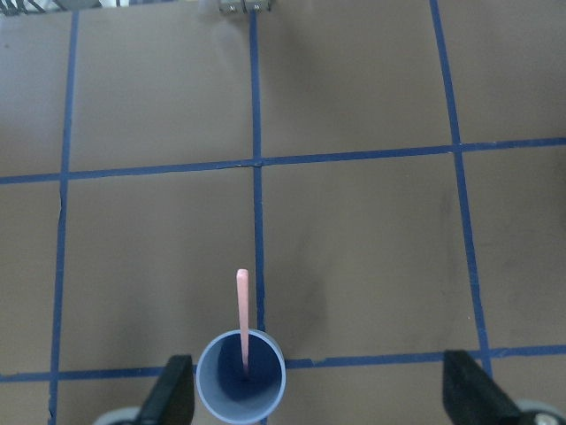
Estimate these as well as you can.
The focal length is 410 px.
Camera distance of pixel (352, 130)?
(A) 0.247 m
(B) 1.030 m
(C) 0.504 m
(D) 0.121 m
(C) 0.504 m
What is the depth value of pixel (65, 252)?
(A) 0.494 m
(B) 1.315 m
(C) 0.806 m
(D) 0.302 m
(A) 0.494 m
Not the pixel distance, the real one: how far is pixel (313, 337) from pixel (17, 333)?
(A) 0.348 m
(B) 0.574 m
(A) 0.348 m
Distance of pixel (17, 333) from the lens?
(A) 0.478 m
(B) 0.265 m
(A) 0.478 m
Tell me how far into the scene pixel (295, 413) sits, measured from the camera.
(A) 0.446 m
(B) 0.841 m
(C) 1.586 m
(A) 0.446 m
